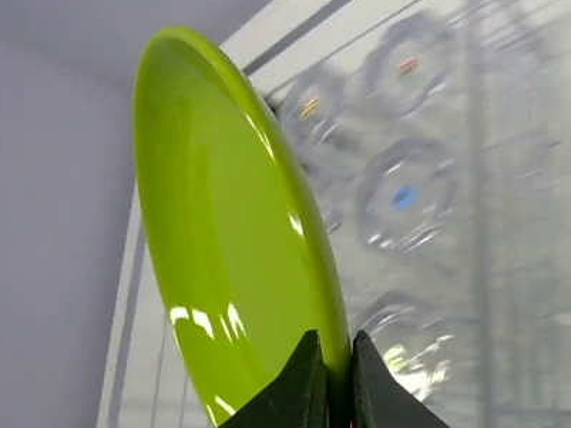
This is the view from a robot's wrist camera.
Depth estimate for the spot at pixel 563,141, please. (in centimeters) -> 33.8 centimetres
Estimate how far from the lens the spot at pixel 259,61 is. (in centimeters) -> 71.1 centimetres
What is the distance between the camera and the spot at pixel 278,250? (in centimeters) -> 17.6 centimetres
